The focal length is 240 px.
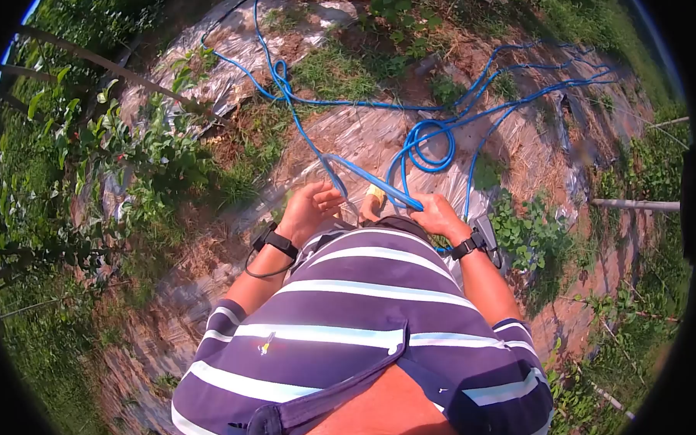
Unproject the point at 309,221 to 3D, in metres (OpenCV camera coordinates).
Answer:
(-0.077, 0.009, 0.478)

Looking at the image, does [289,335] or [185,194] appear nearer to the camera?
[289,335]

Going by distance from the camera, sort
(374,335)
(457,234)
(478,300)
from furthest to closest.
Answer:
(457,234) > (478,300) > (374,335)

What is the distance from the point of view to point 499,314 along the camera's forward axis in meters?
0.344

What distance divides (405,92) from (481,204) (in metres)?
0.833

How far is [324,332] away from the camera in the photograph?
20.4cm

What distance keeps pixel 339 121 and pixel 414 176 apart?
536 mm

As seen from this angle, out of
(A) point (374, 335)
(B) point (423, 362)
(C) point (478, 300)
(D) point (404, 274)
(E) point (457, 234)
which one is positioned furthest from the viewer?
(E) point (457, 234)

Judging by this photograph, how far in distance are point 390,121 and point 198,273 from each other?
1.582 metres

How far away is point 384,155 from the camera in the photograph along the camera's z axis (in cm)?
130.3

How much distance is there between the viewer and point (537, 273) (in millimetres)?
1300

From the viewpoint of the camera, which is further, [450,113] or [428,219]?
[450,113]

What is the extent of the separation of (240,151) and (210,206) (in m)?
0.382

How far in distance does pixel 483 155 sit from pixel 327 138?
3.168ft

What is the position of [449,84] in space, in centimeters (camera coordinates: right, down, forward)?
(61.8, -78.7, 116.8)

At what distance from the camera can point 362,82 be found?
1.244 m

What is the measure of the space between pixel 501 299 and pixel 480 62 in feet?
5.546

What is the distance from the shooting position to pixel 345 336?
0.646 feet

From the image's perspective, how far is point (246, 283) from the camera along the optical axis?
1.302 ft

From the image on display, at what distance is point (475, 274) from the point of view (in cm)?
39.3

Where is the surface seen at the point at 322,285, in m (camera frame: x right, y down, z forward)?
(-0.029, 0.078, 0.262)

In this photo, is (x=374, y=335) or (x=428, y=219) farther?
(x=428, y=219)

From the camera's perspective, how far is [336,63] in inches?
48.99
